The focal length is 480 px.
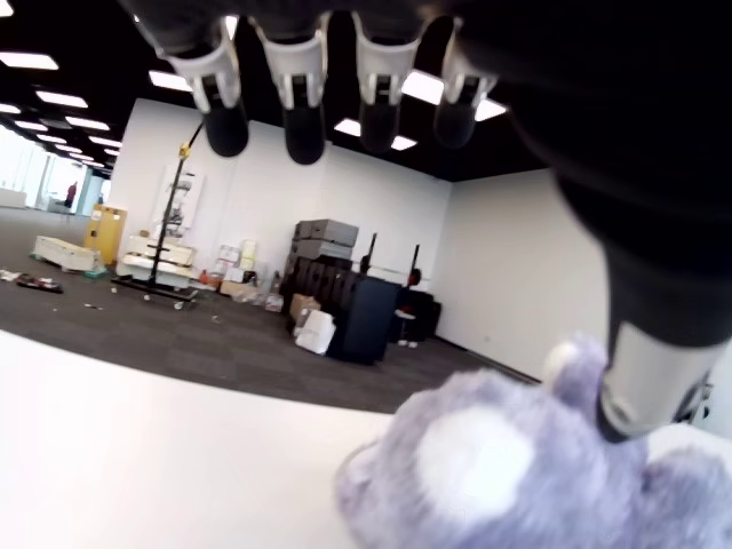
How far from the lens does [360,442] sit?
39.7cm

